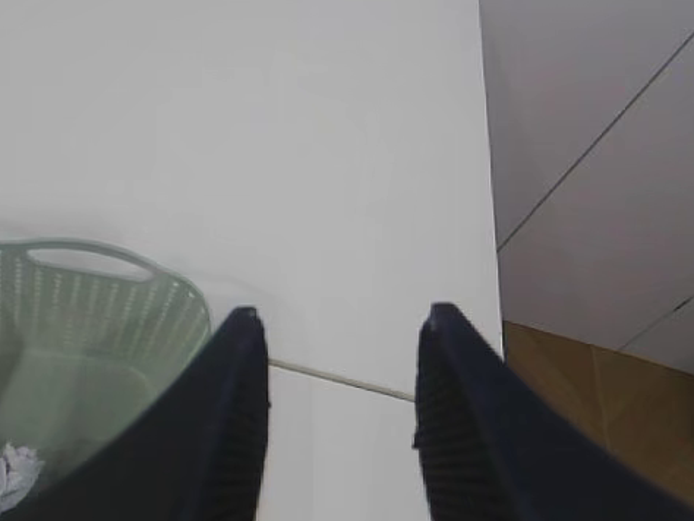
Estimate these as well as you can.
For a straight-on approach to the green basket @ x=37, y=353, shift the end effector one hundred eighty-five millimetres to the left and two hundred sixteen millimetres down.
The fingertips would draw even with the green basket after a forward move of two hundred seventy-one millimetres.
